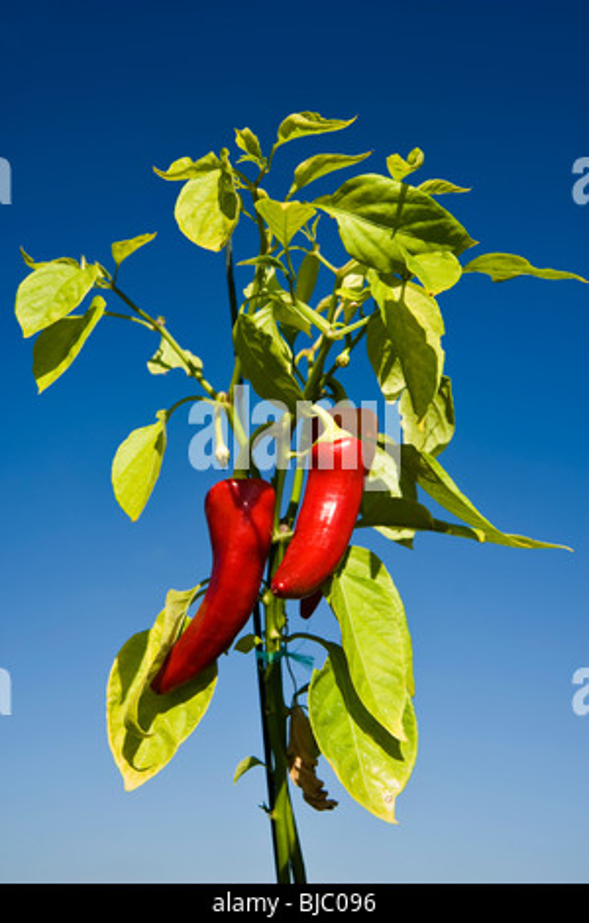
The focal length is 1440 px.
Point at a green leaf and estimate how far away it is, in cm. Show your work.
Pixel: (148, 709)
Edge pixels: (138, 786), (171, 592)
Apparent size = √((171 − 138)² + (786 − 592)²) = 197 px
Real size ≈ 10.9 cm
Depth = focal length × real size / apparent size = 1440 × 10.9 / 197 = 79.7 cm
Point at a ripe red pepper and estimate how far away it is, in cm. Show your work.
Pixel: (226, 578)
Edge pixels: (167, 692), (258, 478)
Apparent size = √((258 − 167)² + (692 − 478)²) = 233 px
Real size ≈ 12.5 cm
Depth = focal length × real size / apparent size = 1440 × 12.5 / 233 = 77.3 cm
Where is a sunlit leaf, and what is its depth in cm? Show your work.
Pixel: (360, 739)
Edge pixels: (326, 645), (395, 821)
Apparent size = √((395 − 326)² + (821 − 645)²) = 189 px
Real size ≈ 10.2 cm
Depth = focal length × real size / apparent size = 1440 × 10.2 / 189 = 77.7 cm
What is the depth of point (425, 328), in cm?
76.5
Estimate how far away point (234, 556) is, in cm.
77.1
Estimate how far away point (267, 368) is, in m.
0.78
